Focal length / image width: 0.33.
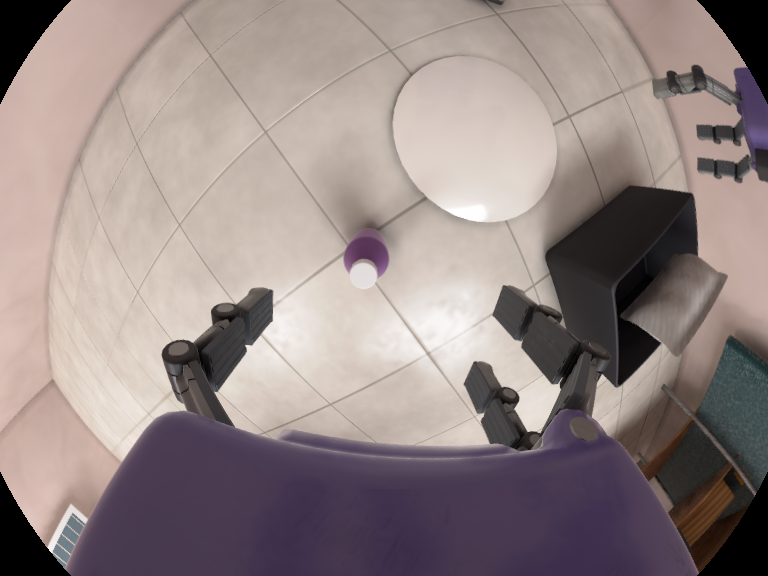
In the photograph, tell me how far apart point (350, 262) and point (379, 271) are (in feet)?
0.139

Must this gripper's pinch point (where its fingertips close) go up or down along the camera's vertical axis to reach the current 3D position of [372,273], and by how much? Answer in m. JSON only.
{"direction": "up", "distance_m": 0.038}

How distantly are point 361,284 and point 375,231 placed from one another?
0.169 meters

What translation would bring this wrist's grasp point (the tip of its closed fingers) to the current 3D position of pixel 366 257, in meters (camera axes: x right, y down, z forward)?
(-0.022, -0.061, 0.187)

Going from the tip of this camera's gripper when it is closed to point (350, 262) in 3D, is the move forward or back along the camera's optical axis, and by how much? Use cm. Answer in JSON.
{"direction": "forward", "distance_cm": 20.3}

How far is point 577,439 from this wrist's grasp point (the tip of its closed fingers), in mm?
119

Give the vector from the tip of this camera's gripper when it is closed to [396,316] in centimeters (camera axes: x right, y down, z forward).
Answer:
(2.8, 4.0, 40.2)

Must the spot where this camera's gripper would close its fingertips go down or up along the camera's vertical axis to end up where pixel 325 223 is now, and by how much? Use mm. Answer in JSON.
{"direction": "up", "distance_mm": 146}

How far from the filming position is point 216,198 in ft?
1.461

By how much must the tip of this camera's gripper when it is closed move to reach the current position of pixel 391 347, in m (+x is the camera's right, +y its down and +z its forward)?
(0.018, 0.115, 0.429)

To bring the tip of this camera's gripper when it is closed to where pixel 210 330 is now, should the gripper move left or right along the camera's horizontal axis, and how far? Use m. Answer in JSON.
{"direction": "left", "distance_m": 0.071}

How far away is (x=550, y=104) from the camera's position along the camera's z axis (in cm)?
38.4

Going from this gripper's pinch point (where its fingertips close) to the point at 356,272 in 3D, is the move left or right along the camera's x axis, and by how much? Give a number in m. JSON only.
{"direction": "left", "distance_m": 0.031}

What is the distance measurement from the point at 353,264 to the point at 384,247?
0.257 feet

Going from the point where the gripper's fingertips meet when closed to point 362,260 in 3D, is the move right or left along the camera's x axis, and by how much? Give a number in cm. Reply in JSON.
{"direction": "left", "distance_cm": 2.5}

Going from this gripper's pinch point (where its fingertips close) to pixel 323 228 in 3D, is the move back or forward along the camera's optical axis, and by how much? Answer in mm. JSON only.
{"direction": "forward", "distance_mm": 334}

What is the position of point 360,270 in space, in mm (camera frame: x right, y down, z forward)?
(-28, -21, 303)

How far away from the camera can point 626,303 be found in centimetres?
52.4

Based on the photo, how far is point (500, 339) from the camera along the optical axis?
578mm

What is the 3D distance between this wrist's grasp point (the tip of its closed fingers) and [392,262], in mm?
368
